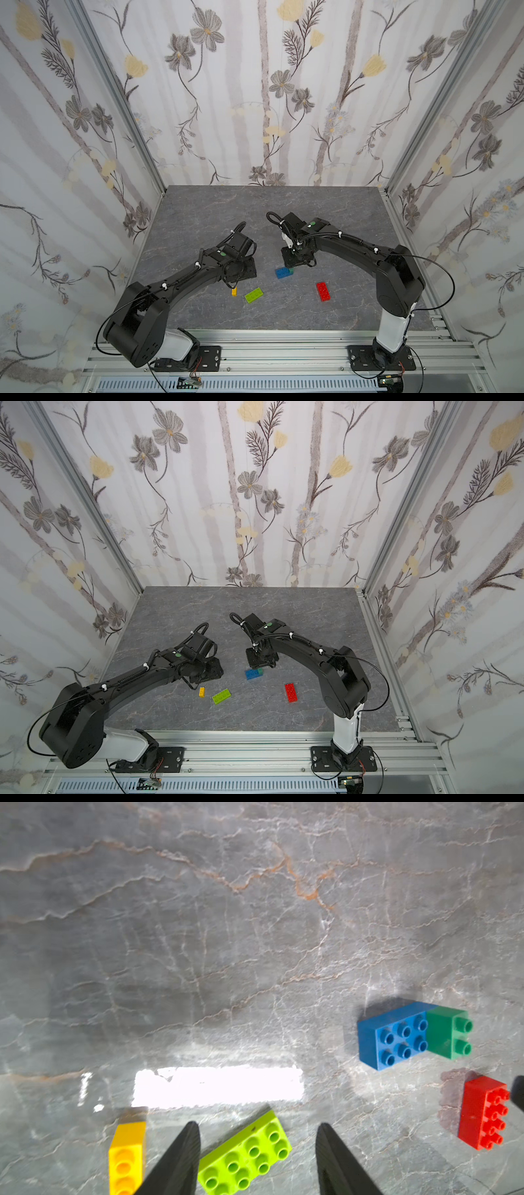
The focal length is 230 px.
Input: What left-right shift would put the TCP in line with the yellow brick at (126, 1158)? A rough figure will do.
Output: 3 inches left
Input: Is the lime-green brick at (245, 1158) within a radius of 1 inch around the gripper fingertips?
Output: no
